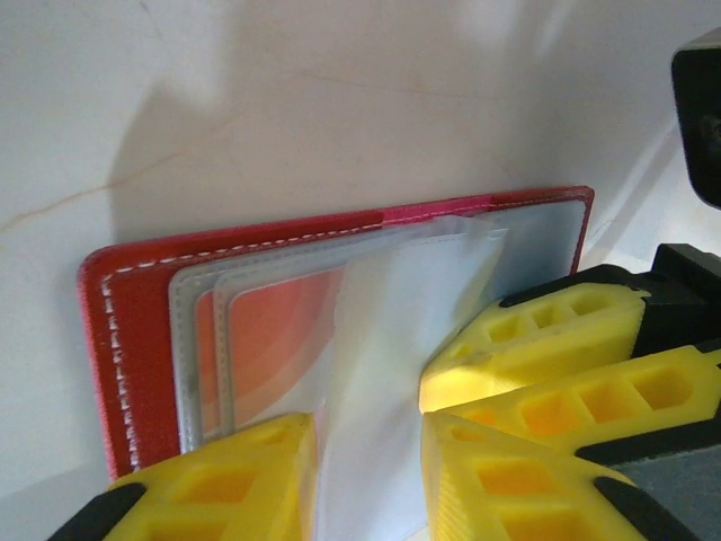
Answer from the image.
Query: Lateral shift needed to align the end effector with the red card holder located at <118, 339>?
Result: Should be 3.9 cm to the left.
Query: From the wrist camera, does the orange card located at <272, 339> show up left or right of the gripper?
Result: For the orange card located at <272, 339>, it's left.
